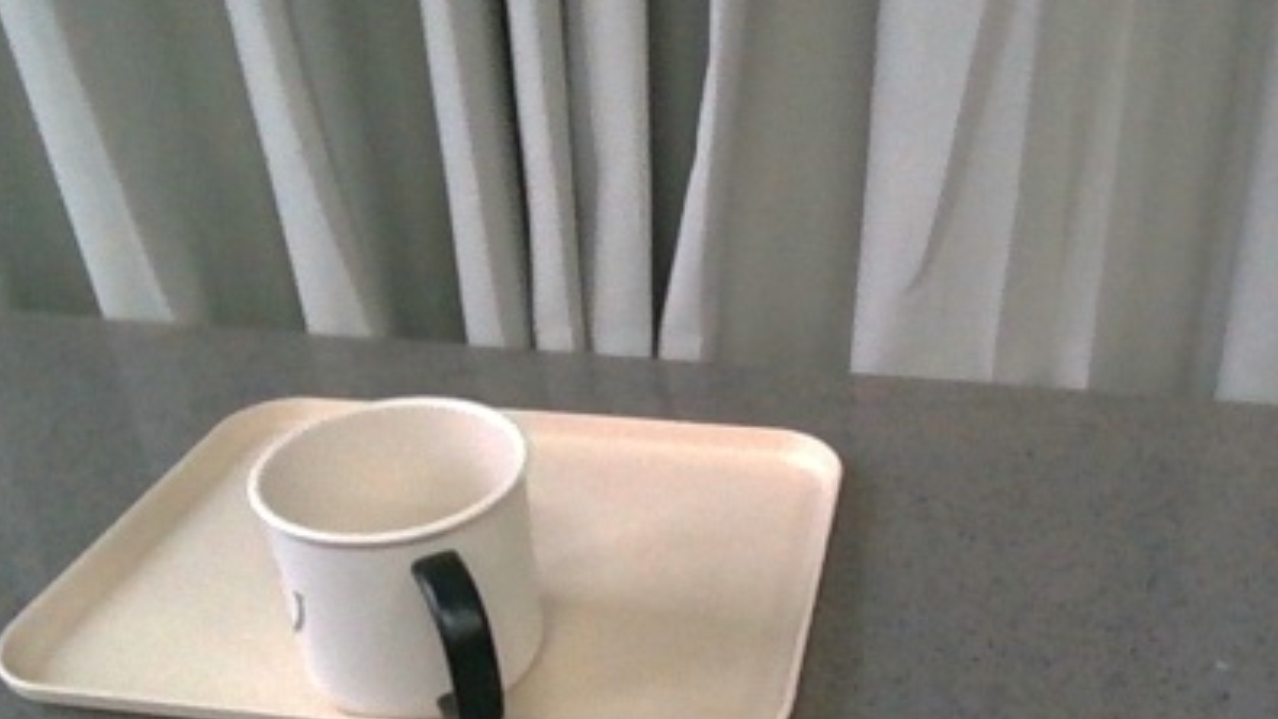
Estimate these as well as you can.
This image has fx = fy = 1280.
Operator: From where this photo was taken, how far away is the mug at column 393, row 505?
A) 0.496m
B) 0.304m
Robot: A)
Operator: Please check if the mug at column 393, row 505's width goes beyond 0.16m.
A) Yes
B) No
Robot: B)
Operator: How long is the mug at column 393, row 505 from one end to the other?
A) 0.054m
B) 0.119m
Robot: B)
